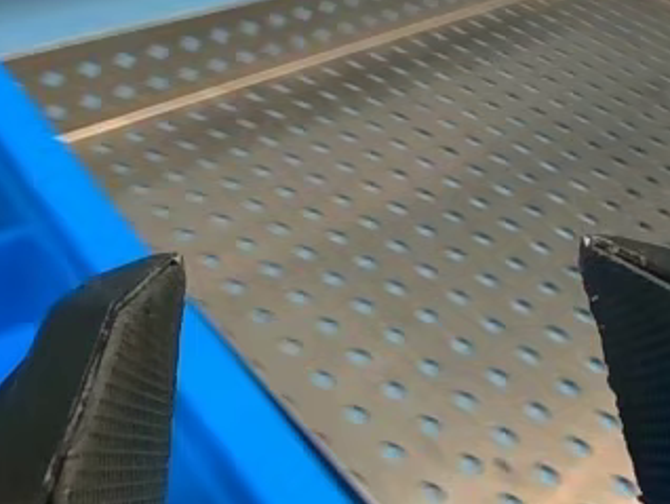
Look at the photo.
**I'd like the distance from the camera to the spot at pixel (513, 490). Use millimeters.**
Somewhere near 224mm.

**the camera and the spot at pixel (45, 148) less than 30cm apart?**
Yes.

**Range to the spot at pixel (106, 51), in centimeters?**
The camera is 30.6cm from the spot at pixel (106, 51).

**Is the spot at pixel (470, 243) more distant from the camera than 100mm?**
Yes.

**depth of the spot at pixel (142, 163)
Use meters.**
Approximately 0.298m.

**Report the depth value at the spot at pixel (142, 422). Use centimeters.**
Somewhere near 8.7cm.

